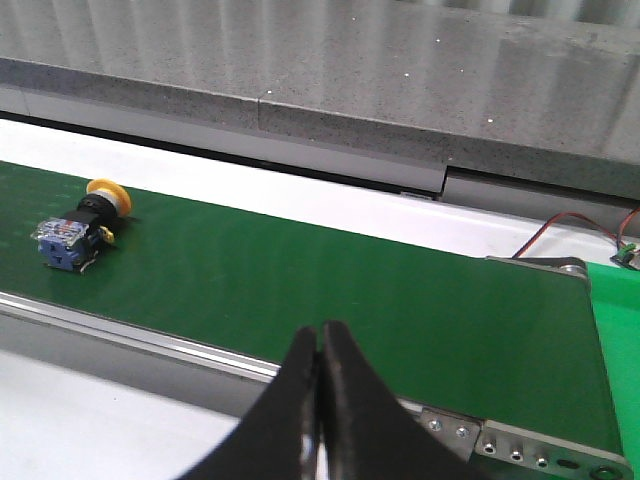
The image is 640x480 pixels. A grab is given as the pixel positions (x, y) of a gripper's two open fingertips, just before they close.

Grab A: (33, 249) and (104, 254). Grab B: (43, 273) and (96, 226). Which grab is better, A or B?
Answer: A

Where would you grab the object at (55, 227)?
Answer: [[34, 260], [137, 207]]

